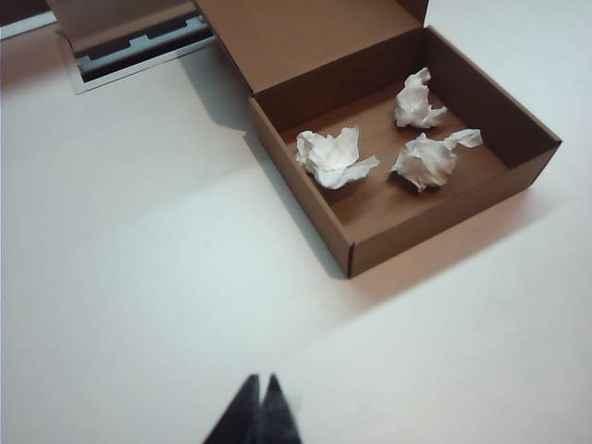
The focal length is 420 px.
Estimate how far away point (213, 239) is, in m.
0.39
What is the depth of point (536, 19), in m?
0.52
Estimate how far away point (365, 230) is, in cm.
38.3
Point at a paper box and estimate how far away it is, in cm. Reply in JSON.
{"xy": [436, 218], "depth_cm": 34.7}
